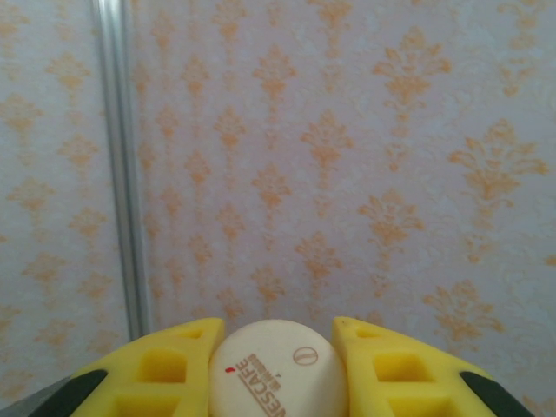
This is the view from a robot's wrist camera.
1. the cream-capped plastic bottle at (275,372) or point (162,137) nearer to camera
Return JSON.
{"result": "cream-capped plastic bottle at (275,372)"}
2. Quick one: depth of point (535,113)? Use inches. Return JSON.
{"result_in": 8.4}
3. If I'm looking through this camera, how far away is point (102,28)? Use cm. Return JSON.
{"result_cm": 51.4}
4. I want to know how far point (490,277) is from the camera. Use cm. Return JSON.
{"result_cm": 24.9}
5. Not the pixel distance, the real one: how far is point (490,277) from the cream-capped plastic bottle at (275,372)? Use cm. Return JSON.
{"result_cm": 23.9}
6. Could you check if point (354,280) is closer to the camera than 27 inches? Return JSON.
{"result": true}
